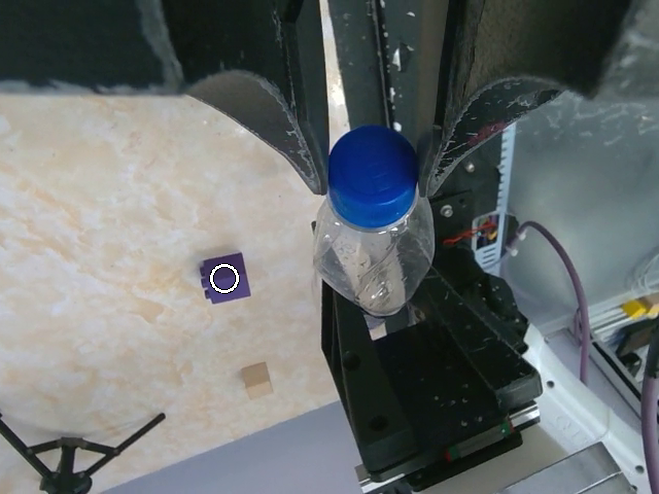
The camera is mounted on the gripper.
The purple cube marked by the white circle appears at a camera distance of 42.1 cm.
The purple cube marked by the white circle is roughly 4.3 cm across.
